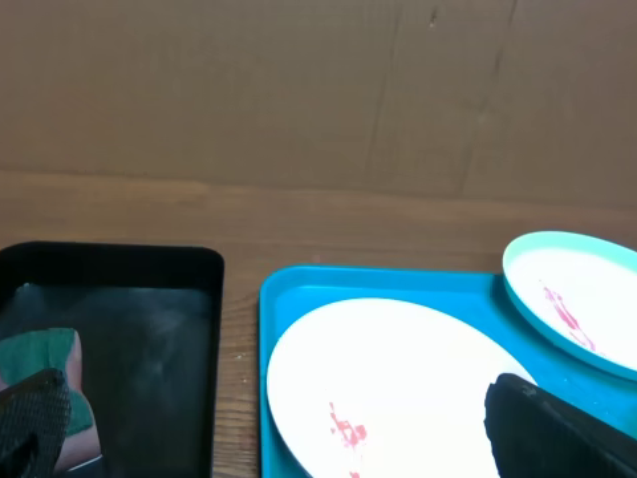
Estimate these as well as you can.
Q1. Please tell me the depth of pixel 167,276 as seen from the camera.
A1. Maybe 36.7 centimetres.

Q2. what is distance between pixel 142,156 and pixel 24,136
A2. Estimated: 15.8 centimetres.

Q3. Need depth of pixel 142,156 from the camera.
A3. The depth is 58.0 centimetres.

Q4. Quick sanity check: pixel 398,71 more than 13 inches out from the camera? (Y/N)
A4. Y

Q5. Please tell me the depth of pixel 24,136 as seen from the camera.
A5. Pixel 24,136 sits about 54.7 centimetres away.

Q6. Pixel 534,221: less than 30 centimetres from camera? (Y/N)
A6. N

